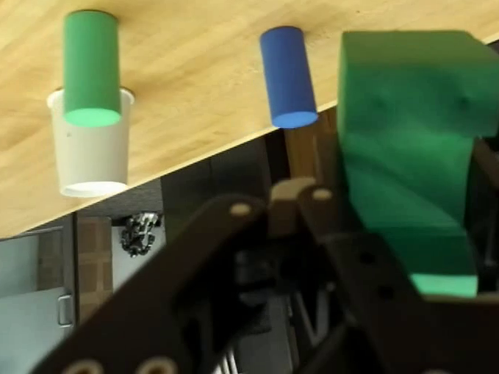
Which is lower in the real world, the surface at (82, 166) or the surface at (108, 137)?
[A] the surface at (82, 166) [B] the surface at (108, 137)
[B] the surface at (108, 137)
